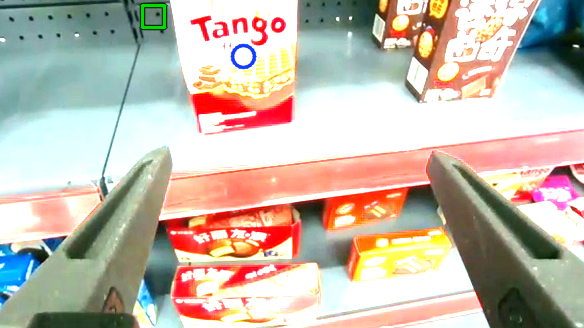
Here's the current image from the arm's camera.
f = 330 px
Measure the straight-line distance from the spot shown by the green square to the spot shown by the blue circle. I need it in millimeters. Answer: 254
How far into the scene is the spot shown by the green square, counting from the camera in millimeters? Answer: 452
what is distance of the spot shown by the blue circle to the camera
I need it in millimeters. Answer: 280
